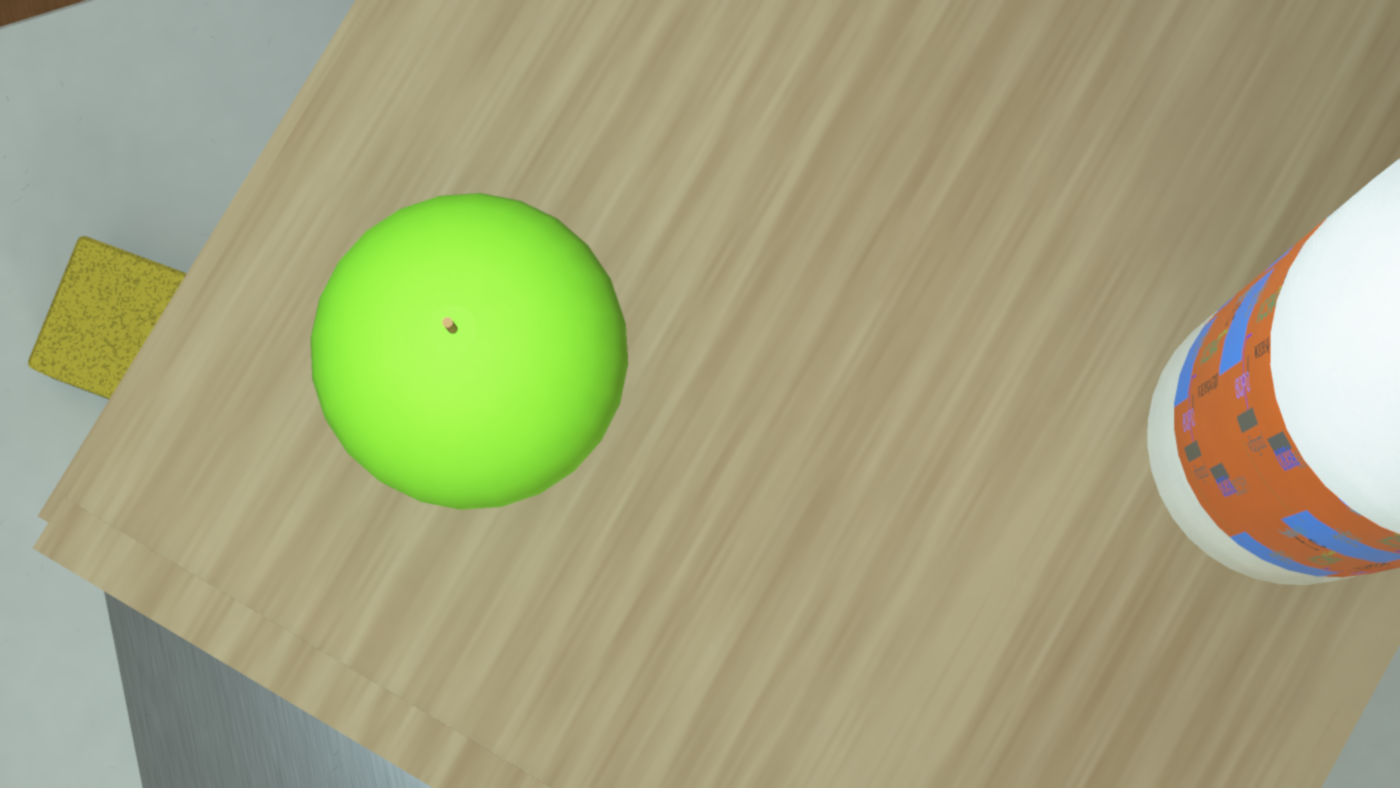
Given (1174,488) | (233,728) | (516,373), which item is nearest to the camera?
(516,373)

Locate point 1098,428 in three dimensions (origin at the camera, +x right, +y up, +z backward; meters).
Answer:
(0.104, -0.009, -0.630)

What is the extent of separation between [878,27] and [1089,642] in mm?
171

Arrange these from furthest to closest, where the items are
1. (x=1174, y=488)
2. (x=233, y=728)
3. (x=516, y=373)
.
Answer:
(x=233, y=728), (x=1174, y=488), (x=516, y=373)

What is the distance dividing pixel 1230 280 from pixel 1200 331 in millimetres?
48

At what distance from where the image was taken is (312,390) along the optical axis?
635 millimetres

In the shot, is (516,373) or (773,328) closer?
(516,373)

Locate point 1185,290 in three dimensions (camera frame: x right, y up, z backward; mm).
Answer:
(127, 27, -634)

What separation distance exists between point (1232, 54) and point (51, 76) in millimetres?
659

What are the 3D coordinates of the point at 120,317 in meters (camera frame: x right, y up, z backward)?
(-0.257, 0.034, -1.074)

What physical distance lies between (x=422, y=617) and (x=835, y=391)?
0.122 metres

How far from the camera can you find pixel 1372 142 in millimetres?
638

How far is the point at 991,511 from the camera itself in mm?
628

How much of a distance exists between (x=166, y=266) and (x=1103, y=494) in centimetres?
57.2

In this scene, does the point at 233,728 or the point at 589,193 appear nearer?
the point at 589,193

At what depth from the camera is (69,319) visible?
1.075 meters

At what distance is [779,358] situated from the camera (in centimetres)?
63.4

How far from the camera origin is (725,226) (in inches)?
25.14

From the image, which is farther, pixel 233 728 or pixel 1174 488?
pixel 233 728

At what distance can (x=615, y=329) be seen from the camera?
58.7cm

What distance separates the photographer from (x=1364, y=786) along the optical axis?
1074 millimetres

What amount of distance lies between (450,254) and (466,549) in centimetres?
9.5

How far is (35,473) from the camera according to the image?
110.3 cm
